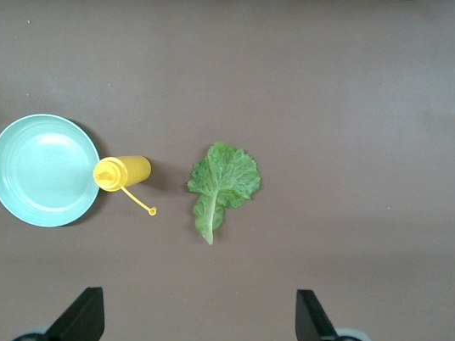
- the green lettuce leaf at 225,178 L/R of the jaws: Right
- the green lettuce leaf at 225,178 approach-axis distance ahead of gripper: 0.412 m
